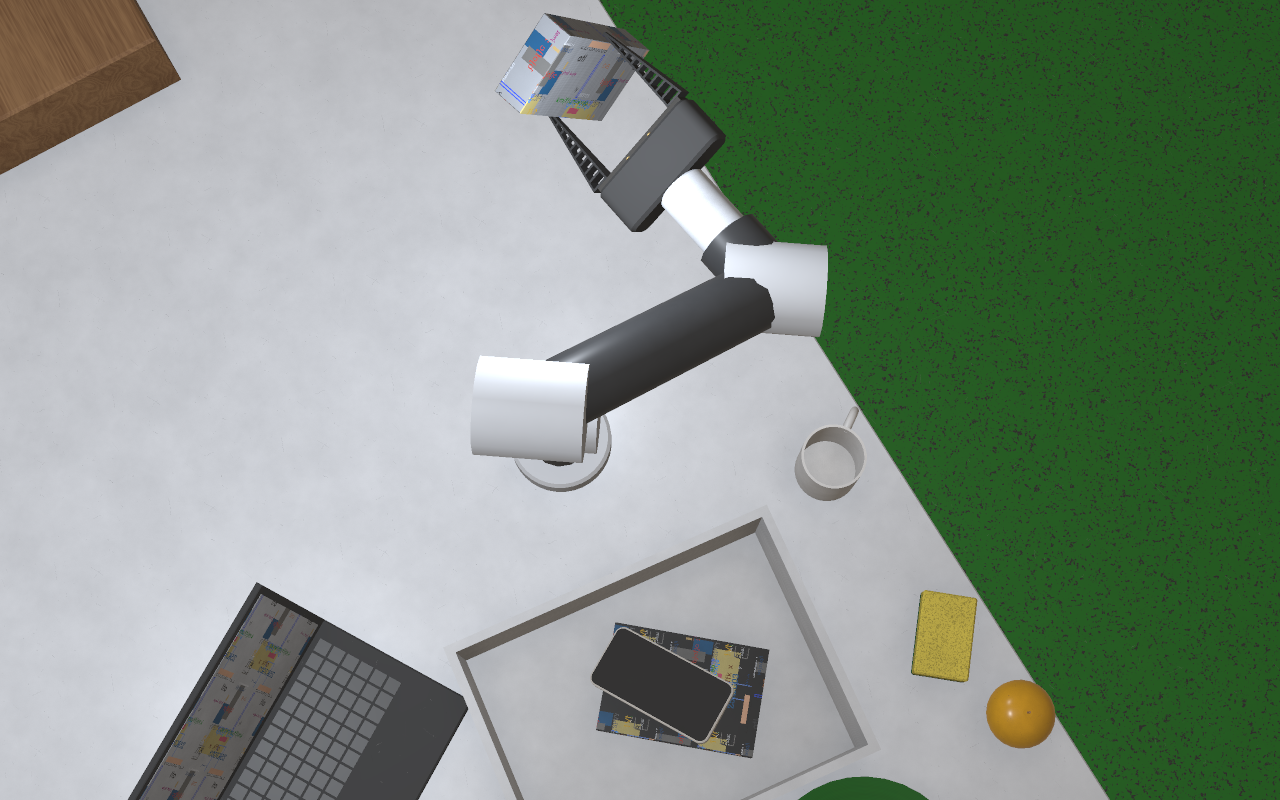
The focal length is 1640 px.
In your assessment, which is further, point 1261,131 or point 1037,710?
point 1261,131

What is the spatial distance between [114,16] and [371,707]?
0.901m

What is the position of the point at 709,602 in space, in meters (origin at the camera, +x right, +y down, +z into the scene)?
(0.083, 0.243, 1.967)

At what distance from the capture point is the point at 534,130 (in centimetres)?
211.0

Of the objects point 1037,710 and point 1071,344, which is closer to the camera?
point 1037,710

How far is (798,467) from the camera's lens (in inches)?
77.32

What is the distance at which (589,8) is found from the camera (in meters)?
2.150

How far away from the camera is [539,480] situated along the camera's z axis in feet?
6.461

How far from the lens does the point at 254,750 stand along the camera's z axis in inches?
75.45

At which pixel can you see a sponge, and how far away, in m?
(944,636), 1.937 m

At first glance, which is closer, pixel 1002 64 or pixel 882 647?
pixel 882 647

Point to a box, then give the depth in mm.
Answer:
(569,69), 1684 mm

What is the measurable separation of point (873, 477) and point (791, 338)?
20.1 centimetres

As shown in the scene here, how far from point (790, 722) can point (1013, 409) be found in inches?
45.80

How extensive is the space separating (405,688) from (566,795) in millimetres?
227

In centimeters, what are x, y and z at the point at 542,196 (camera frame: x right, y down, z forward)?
(-12.4, -25.9, 208.9)

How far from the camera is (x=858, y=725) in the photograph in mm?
1826

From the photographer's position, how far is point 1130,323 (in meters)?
2.963

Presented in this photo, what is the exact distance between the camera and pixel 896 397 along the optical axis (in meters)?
2.930
